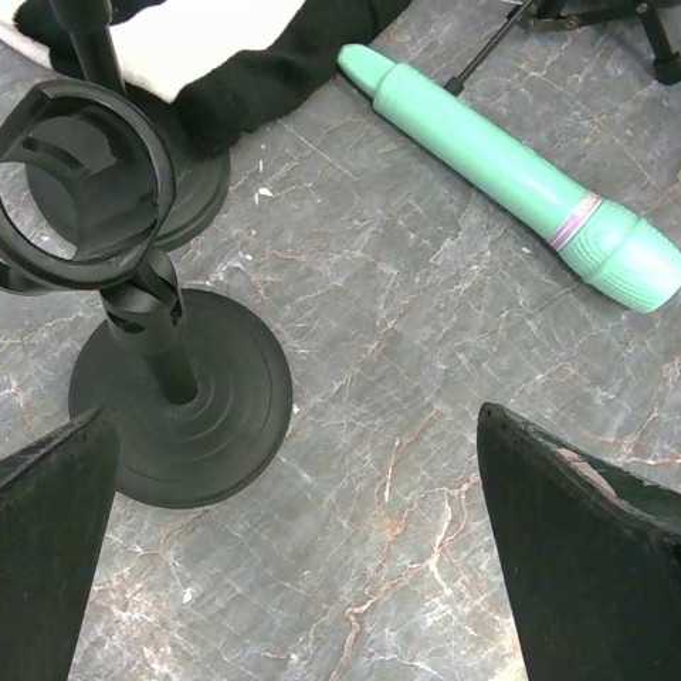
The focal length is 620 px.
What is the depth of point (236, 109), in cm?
32.1
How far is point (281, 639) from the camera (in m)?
0.29
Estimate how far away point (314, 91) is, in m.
0.37
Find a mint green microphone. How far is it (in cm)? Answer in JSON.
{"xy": [615, 248], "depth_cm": 32.6}
